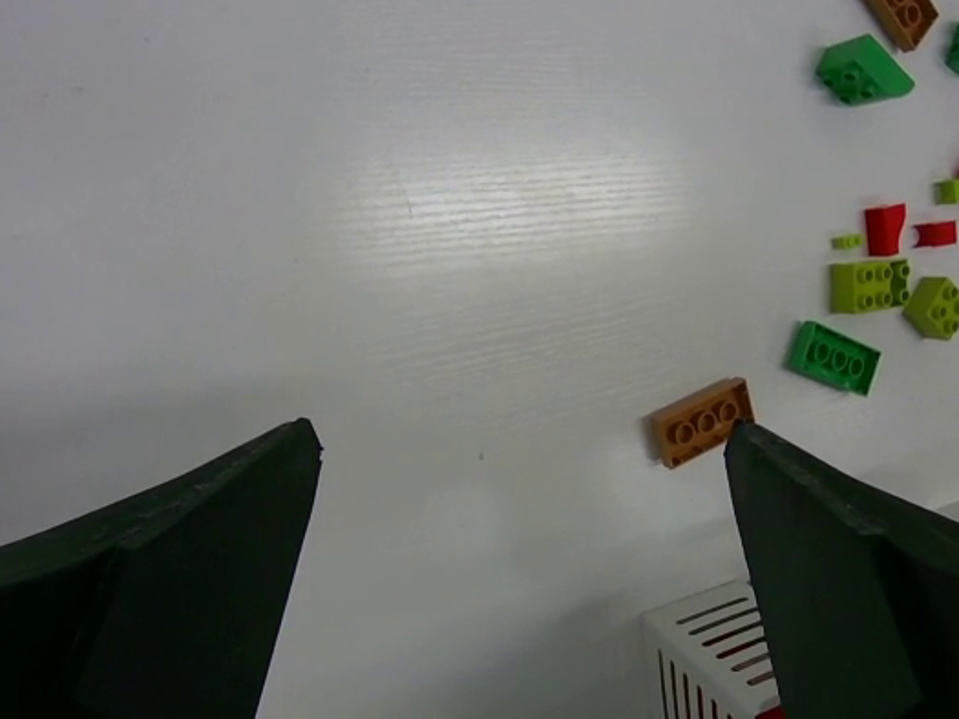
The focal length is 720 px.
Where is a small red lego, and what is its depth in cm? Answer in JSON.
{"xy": [883, 221], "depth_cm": 45.3}
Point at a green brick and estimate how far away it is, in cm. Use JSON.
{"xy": [859, 72], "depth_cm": 41.2}
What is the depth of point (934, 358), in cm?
50.6
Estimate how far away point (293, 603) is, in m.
0.34
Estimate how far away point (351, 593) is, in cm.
35.2
